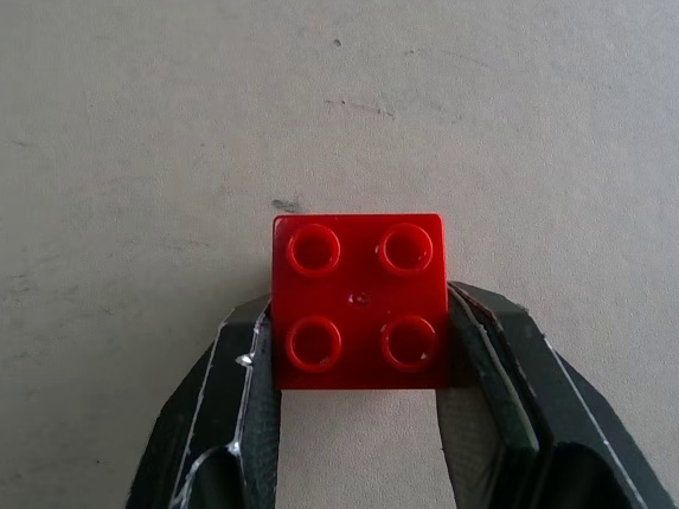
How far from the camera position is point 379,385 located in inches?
3.24

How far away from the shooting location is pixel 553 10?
145 mm

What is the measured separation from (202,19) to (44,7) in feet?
0.147

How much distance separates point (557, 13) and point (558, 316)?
0.309 feet

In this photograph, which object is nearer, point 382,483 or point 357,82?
point 382,483

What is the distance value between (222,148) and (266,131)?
0.013m

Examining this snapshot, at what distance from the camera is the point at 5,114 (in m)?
0.118

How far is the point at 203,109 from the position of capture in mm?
125

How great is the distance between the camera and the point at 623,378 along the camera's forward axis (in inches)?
4.56

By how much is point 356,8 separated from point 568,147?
0.073m

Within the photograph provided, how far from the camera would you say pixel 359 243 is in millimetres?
84

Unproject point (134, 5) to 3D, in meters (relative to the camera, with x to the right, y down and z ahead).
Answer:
(-0.060, -0.073, 0.132)

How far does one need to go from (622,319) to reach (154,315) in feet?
0.379

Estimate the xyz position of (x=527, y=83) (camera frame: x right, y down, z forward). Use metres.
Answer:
(0.055, -0.050, 0.137)

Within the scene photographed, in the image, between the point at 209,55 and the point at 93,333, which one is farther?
the point at 209,55

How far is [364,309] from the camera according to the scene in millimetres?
82

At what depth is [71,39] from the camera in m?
0.127

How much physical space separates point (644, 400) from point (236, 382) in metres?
0.102

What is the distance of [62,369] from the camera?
10.5 centimetres

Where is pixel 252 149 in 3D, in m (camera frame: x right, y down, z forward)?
(-0.023, -0.028, 0.123)
